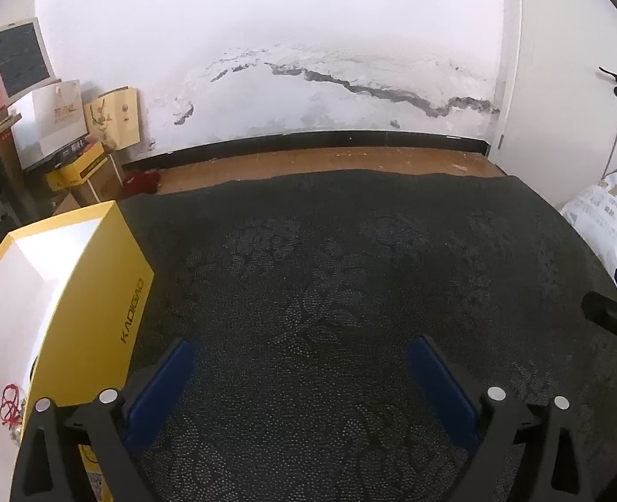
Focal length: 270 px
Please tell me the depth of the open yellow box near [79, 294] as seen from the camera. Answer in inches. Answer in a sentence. The open yellow box near [79, 294] sits about 5.8 inches away.
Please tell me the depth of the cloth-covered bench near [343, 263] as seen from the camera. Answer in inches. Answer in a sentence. The cloth-covered bench near [343, 263] sits about 11.3 inches away.
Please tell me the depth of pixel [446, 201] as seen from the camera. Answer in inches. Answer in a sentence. Pixel [446, 201] sits about 14.6 inches away.
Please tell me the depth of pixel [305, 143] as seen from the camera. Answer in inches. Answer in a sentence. Pixel [305, 143] sits about 59.1 inches away.
